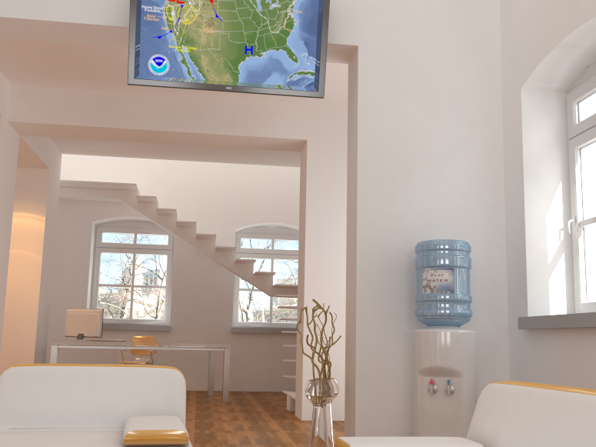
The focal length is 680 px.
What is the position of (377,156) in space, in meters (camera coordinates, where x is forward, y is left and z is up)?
(4.99, -0.58, 0.49)

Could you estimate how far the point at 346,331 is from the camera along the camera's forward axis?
5061 mm

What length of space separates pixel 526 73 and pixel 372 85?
1.08 m

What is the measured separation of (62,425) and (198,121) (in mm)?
4613

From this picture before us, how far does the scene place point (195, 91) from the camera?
7.24 meters

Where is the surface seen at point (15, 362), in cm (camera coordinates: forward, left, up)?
(859, 358, -176)

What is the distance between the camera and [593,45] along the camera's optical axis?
4.41m

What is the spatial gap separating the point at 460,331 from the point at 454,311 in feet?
0.45

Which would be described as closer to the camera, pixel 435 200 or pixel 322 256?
pixel 435 200

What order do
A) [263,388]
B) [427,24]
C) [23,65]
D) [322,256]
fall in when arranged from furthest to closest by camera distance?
[263,388]
[322,256]
[23,65]
[427,24]

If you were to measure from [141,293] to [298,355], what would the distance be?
6224 millimetres

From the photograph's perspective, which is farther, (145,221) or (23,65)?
(145,221)

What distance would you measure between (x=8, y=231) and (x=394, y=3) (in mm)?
4699

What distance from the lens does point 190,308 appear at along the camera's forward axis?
10898mm

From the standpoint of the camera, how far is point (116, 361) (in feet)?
34.8

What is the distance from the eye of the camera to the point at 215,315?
430 inches

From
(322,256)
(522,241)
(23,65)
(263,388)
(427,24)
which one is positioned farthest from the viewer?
(263,388)

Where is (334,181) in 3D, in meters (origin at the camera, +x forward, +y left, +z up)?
(7.46, -0.39, 0.45)

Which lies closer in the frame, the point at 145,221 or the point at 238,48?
the point at 238,48

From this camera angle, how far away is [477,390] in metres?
4.80

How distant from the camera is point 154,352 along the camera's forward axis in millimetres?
10176

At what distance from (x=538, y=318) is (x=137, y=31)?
3297mm

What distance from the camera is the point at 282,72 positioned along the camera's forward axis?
16.0ft
